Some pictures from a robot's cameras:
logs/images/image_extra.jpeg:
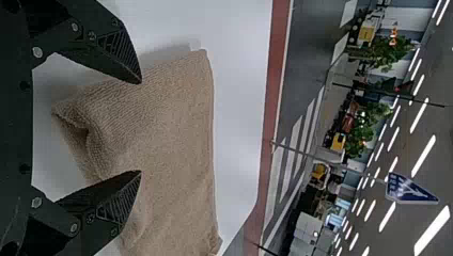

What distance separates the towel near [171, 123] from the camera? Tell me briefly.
I'd say 0.9 feet.
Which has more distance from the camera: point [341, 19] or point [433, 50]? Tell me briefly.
Point [433, 50], by depth.
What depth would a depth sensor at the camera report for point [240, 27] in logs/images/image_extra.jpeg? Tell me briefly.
Looks like 1.2 feet.
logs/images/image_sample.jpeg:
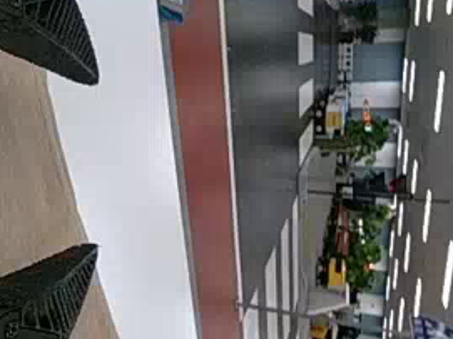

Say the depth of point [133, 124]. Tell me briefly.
Estimated at 1.4 feet.
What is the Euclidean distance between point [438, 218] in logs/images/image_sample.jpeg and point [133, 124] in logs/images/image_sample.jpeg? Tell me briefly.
That's roughly 26.7 feet.
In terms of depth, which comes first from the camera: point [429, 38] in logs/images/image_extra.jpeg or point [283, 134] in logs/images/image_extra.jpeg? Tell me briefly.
Point [283, 134] in logs/images/image_extra.jpeg, I think.
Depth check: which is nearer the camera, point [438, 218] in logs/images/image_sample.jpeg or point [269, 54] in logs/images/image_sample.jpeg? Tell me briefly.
Point [269, 54] in logs/images/image_sample.jpeg is the nearer one.
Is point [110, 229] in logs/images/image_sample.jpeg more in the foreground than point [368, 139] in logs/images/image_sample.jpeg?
yes
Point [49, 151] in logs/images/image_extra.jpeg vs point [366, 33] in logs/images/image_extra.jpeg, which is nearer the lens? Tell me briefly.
Pretty sure it's point [49, 151] in logs/images/image_extra.jpeg.
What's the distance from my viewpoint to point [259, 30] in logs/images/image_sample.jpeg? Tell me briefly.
13.1 feet from the camera.
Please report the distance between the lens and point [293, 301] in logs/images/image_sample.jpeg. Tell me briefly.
The camera is 21.4 feet from point [293, 301] in logs/images/image_sample.jpeg.
